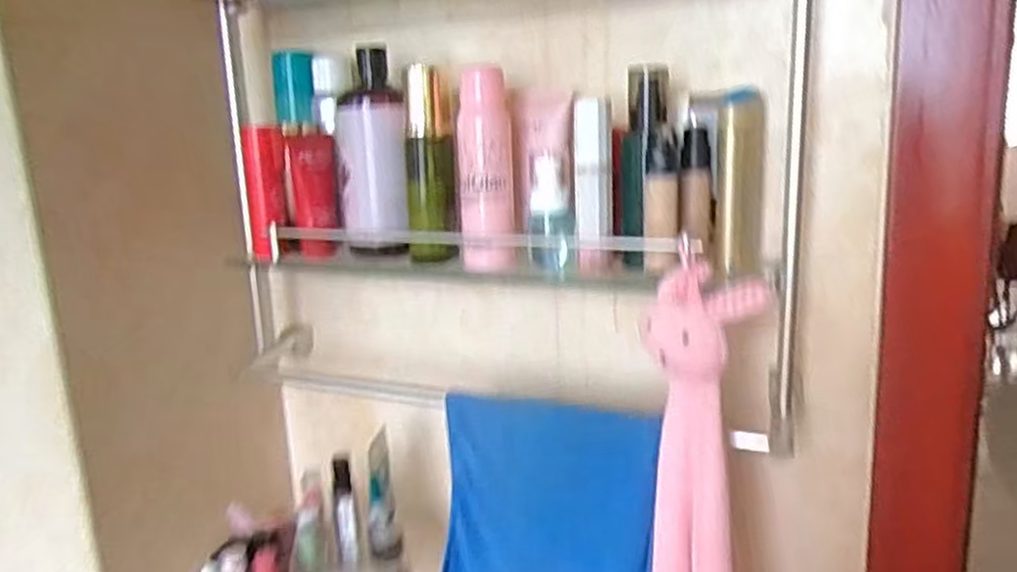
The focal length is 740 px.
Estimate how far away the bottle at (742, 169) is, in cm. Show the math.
Edges: (743, 87), (737, 276)
Real span ≈ 14.1 cm
Span in the image = √((743 − 737)² + (276 − 87)²) = 189 px
Depth = focal length × real span ÷ span in the image = 740 × 14.1 ÷ 189 = 55.2 cm
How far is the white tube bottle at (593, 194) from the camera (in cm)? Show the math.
Edges: (593, 95), (591, 272)
Real span ≈ 13.2 cm
Span in the image = √((593 − 591)² + (272 − 95)²) = 177 px
Depth = focal length × real span ÷ span in the image = 740 × 13.2 ÷ 177 = 55.2 cm
